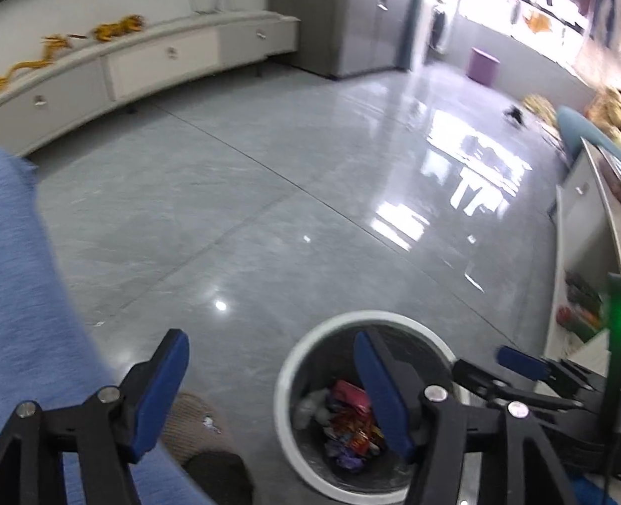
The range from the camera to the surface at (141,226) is 0.770 metres.
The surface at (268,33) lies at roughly 1.413 metres from the camera.
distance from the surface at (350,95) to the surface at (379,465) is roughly 1.688 metres
